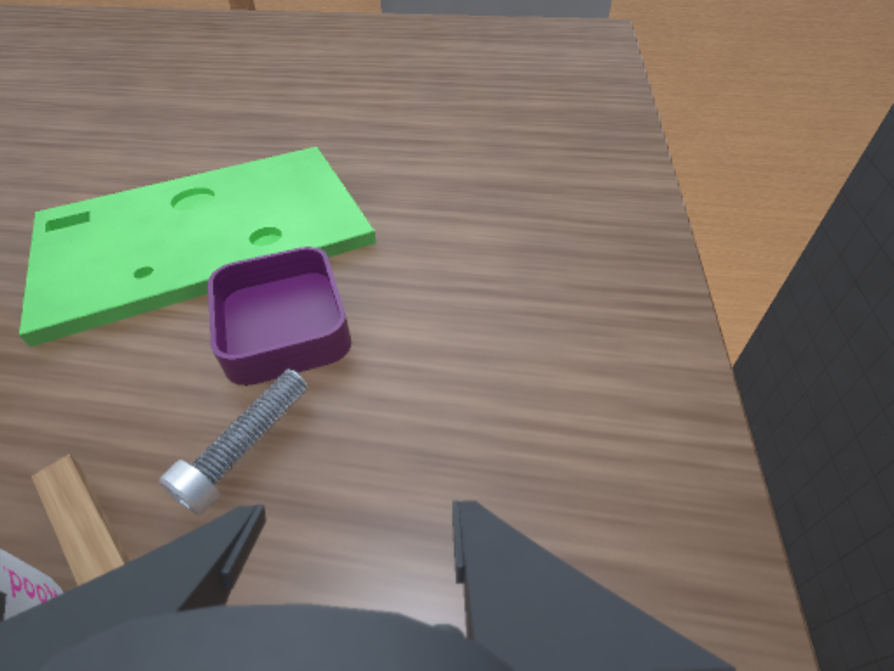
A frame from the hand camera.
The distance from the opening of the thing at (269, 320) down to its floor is 15 mm.
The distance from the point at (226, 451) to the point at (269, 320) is 76 mm.
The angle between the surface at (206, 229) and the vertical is 90°.
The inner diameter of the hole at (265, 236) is 17 mm.
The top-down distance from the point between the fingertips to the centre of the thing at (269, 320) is 133 mm.
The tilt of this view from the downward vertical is 43°.
